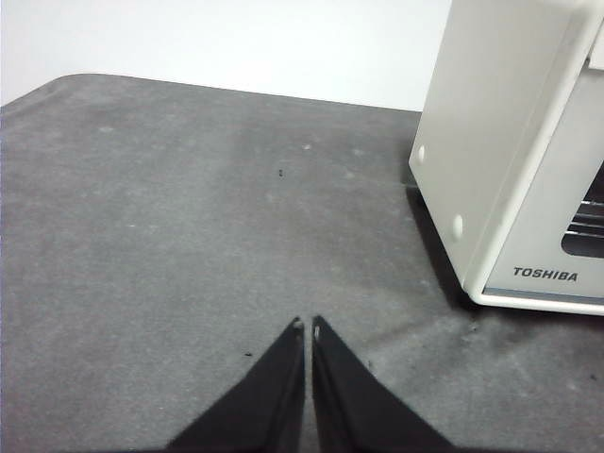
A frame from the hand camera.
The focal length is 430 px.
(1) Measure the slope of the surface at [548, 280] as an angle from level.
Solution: 88 deg.
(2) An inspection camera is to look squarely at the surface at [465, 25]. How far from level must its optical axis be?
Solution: 0 deg.
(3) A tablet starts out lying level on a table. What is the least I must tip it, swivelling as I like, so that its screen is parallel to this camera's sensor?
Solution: 57 deg.
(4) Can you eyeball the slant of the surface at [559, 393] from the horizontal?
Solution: 0 deg.
